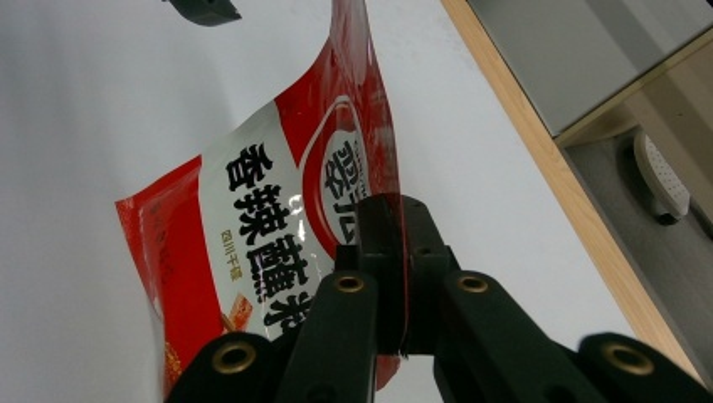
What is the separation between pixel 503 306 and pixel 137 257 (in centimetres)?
22.0

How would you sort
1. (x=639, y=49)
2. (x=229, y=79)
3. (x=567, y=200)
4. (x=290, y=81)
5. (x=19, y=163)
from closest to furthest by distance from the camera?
1. (x=19, y=163)
2. (x=229, y=79)
3. (x=290, y=81)
4. (x=567, y=200)
5. (x=639, y=49)

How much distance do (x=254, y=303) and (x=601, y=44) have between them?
57.77 inches

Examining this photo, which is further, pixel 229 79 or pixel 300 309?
pixel 229 79

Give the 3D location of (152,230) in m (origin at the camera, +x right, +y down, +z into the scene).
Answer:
(-0.118, 0.018, 0.212)

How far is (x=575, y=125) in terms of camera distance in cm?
133.5

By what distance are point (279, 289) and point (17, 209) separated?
0.554ft

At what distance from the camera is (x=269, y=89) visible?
0.314 m

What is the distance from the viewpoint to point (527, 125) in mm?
465

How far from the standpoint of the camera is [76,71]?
0.845 feet

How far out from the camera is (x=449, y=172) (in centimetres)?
35.1

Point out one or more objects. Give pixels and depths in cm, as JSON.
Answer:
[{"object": "white table", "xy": [86, 109], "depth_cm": 24.8}, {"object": "red sauce packet", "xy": [278, 209], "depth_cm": 17.9}]

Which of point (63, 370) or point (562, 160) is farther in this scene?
point (562, 160)

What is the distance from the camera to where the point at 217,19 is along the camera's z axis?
0.430ft

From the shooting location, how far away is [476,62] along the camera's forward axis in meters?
0.451

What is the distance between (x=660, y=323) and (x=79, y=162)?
0.560 metres

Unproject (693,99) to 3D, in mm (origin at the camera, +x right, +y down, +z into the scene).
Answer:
(992, -297, 1067)

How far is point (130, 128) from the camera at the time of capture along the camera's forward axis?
254mm
